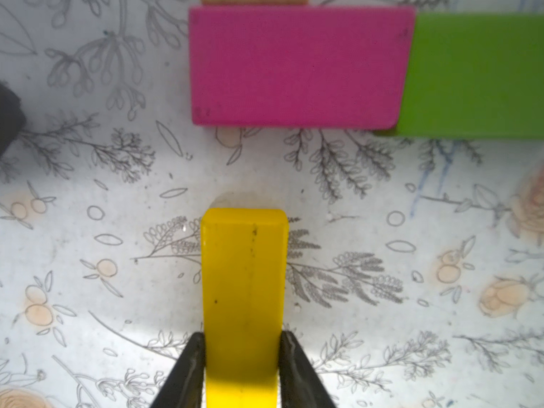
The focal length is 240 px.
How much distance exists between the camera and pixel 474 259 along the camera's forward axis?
106 millimetres

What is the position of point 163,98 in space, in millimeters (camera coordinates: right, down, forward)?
(-39, -35, 81)

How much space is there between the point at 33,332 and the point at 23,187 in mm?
66

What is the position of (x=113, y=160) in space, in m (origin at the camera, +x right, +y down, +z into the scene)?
(-0.060, -0.015, 0.084)

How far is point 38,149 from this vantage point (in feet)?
0.265

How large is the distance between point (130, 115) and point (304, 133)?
63 millimetres

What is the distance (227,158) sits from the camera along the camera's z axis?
0.288 ft

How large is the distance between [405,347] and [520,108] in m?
0.093

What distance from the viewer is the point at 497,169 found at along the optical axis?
98 millimetres

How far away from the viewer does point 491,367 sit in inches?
4.73

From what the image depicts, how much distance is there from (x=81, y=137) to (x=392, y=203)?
11.9cm

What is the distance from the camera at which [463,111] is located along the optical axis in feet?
0.250

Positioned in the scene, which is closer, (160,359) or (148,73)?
(148,73)

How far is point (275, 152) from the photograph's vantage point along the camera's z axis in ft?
0.292

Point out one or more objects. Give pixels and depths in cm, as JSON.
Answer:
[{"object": "pink block", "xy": [296, 66], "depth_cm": 6.9}]

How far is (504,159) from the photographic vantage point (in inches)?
3.82

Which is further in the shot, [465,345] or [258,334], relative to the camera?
[465,345]
